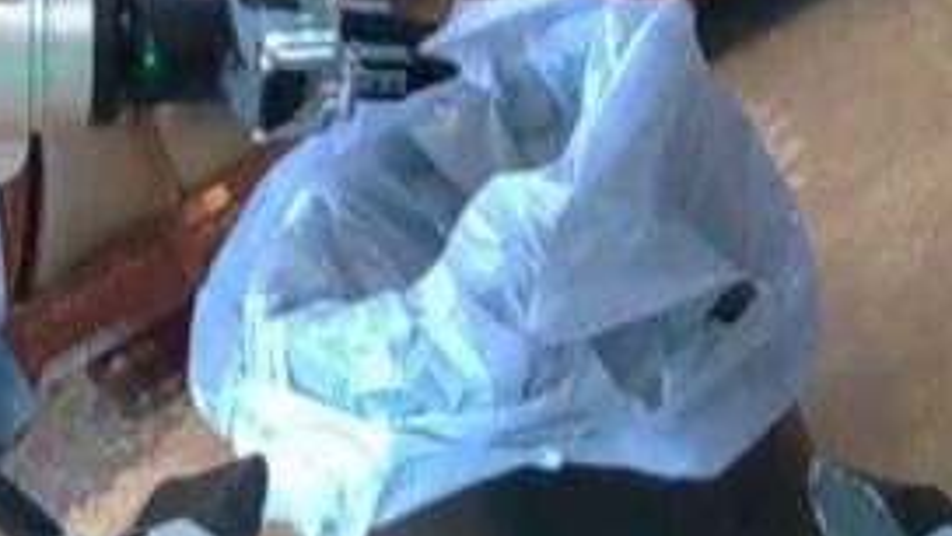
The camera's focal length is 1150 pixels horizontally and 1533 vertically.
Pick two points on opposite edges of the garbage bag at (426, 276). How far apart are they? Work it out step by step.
Real size ≈ 28.2 cm
Opposite edges: (192, 331), (789, 192)
Apparent size = sqrt((789 - 192)^2 + (331 - 192)^2) = 613 px
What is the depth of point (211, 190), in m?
1.258
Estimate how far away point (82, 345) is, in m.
1.311
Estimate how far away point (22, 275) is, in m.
1.320
